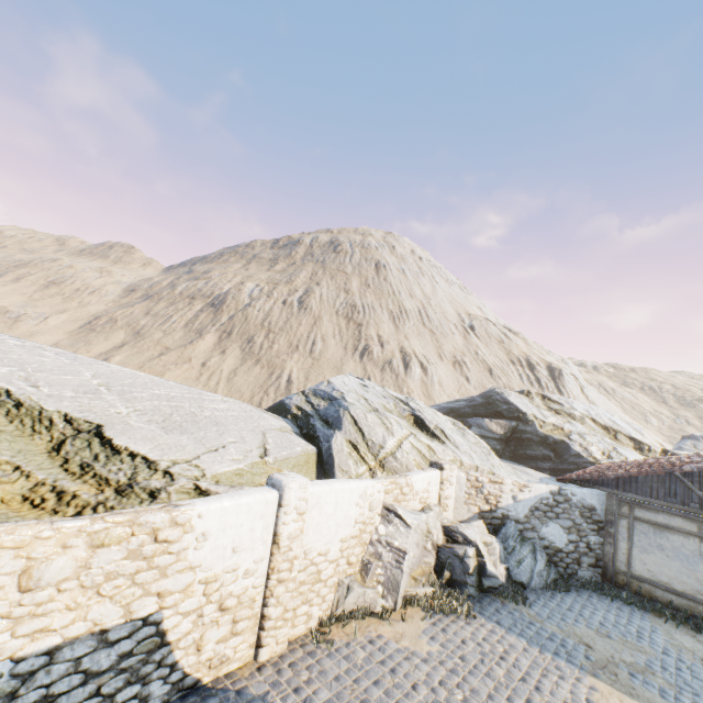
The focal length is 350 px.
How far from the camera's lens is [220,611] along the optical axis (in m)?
6.05

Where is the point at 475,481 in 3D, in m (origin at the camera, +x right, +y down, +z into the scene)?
(4.14, 4.36, 11.77)

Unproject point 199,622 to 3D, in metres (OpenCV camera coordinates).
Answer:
(-2.51, 4.47, 5.80)

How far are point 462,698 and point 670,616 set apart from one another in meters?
8.06

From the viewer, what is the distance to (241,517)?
6.29 m

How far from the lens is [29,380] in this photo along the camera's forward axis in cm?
858

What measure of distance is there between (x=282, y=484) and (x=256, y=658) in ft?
10.3

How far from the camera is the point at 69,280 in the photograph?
65.8 m

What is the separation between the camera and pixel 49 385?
28.8ft

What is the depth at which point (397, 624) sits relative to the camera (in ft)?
26.7

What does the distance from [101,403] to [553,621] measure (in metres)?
13.0

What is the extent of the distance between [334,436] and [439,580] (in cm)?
507

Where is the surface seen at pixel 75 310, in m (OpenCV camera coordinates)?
(-44.68, -6.66, 56.84)

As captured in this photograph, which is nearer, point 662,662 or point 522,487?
point 662,662

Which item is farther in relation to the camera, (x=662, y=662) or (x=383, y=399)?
(x=383, y=399)

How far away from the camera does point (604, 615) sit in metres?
9.77

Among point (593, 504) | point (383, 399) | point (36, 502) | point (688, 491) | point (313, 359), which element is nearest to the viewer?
point (36, 502)

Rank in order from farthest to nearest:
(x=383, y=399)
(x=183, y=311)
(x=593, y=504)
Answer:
(x=183, y=311) → (x=383, y=399) → (x=593, y=504)

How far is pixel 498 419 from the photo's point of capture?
84.9 ft

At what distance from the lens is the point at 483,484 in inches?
464

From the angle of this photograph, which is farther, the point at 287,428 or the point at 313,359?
the point at 313,359

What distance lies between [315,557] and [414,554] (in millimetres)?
3232

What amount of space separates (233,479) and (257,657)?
3.62m
